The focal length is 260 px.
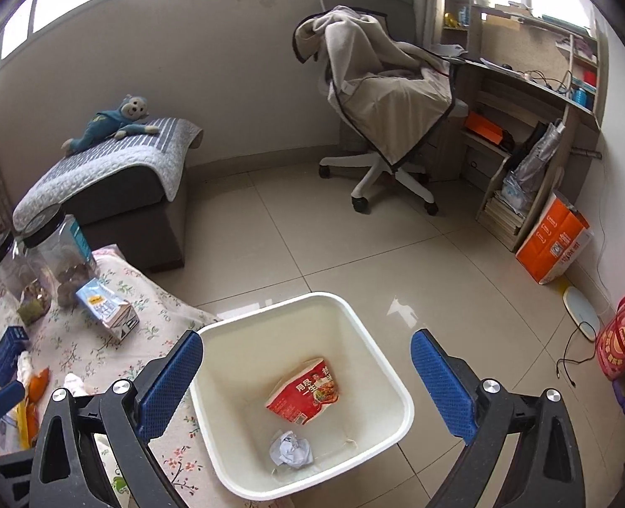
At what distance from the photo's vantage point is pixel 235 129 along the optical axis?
42.40 inches

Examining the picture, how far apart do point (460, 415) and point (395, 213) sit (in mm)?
1007

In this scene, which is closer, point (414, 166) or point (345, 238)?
point (345, 238)

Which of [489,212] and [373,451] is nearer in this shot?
[373,451]

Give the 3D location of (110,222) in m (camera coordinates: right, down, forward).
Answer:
(-0.530, -0.088, 0.520)

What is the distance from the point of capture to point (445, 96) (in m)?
0.661

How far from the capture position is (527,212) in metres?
0.775

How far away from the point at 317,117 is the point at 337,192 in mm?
453

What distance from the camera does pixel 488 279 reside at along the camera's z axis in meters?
0.754

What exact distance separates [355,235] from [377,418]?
0.659 metres

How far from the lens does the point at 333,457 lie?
0.362 meters

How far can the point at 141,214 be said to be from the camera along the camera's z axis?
54.9cm

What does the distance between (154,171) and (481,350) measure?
94.9 cm

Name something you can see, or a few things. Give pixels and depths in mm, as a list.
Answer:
- red printed packet (304, 390): 409 mm
- crumpled white paper ball (292, 451): 354 mm

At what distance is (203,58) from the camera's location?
0.785m

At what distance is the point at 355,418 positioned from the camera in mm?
378

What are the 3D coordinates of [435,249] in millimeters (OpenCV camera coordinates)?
(441, -18, 852)

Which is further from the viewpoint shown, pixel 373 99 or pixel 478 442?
pixel 373 99
